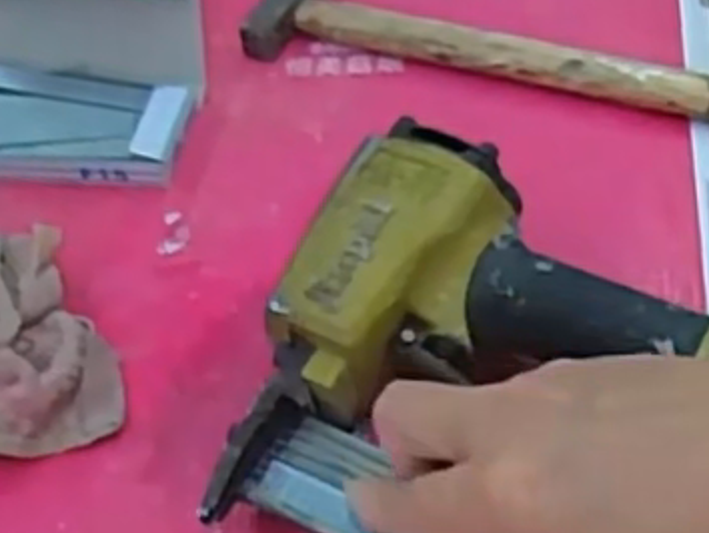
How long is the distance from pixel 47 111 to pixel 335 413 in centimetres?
25.0

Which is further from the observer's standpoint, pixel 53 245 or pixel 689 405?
pixel 53 245

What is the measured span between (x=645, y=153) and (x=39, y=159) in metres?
0.278

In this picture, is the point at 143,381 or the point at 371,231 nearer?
the point at 371,231

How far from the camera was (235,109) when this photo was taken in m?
0.615

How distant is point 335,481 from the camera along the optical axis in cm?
42.5

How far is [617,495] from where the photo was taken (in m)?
0.326

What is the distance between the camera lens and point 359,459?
427 millimetres

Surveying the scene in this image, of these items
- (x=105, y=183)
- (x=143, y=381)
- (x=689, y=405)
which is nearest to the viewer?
(x=689, y=405)

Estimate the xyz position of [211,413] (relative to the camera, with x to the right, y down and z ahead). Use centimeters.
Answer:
(-5.5, 5.7, 48.0)

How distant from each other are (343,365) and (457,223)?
67 millimetres

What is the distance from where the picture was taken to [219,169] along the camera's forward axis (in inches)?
22.94

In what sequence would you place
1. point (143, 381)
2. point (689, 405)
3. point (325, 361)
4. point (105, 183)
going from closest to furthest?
point (689, 405) → point (325, 361) → point (143, 381) → point (105, 183)

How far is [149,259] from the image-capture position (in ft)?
1.797

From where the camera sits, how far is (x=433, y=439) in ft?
1.221

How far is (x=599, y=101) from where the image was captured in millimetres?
571

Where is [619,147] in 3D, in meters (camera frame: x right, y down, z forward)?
(0.118, -0.053, 0.554)

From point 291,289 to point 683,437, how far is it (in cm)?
16.3

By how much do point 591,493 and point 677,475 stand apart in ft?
0.075

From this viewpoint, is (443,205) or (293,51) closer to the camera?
(443,205)

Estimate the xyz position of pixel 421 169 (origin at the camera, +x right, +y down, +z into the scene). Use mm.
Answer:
(25, -36, 461)

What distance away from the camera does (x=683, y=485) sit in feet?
1.060
